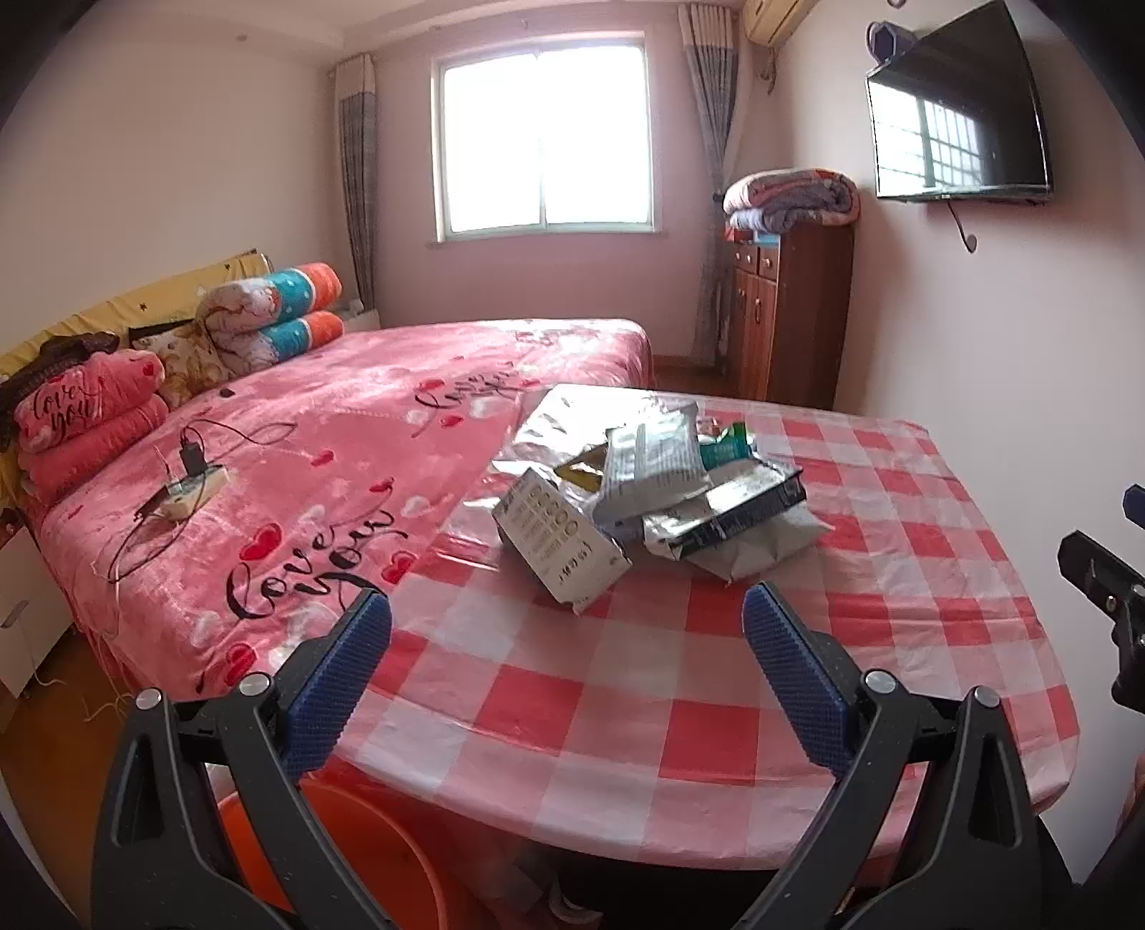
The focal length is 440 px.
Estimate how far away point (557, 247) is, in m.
2.48
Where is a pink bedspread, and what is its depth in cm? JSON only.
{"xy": [343, 444], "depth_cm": 81.0}
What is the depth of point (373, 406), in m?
0.97
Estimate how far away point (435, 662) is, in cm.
27.1
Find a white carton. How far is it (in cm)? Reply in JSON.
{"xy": [562, 539], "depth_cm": 31.3}
